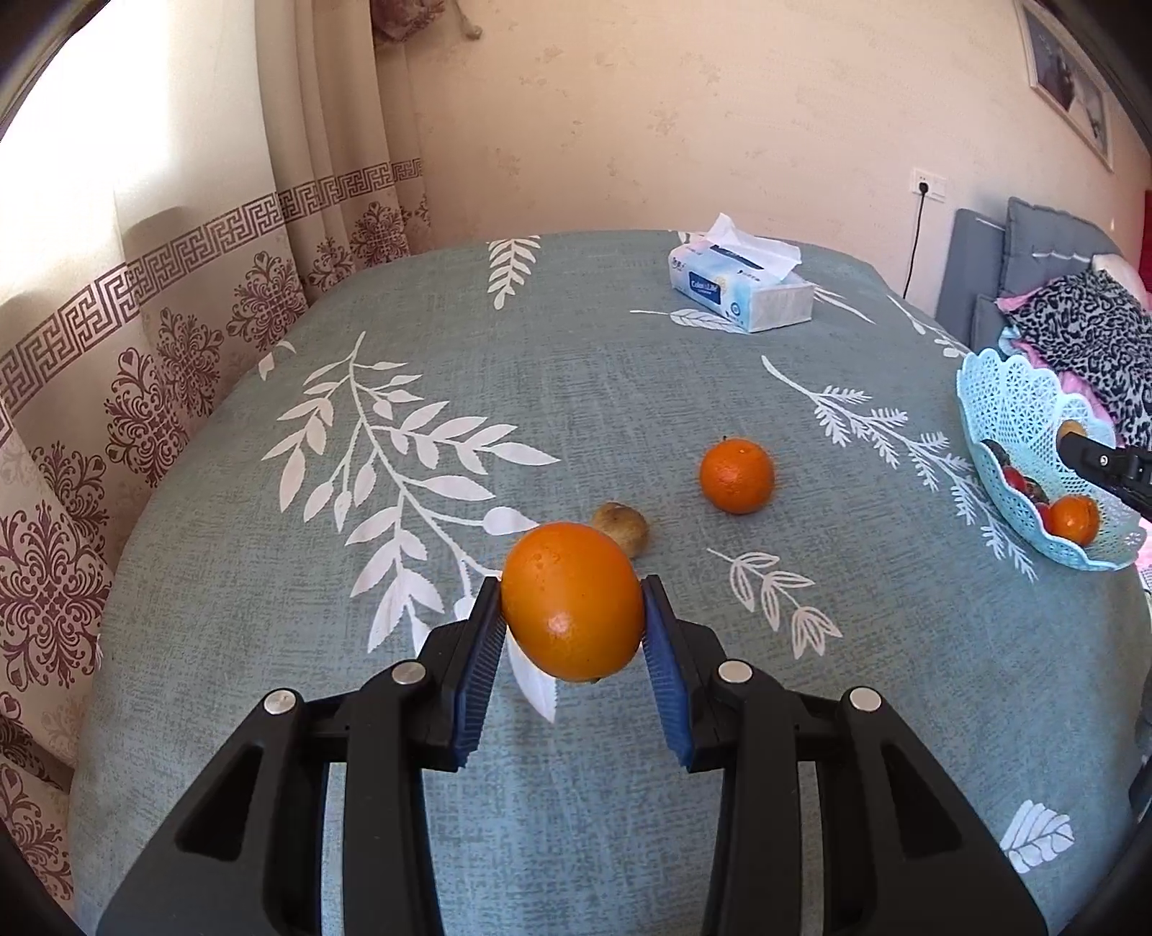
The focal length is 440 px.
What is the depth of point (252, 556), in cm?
20.7
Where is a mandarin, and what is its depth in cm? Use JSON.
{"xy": [737, 475], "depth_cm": 20.6}
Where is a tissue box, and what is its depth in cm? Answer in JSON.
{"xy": [745, 291], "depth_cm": 33.4}
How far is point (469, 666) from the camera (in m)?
0.08
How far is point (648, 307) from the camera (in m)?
0.40
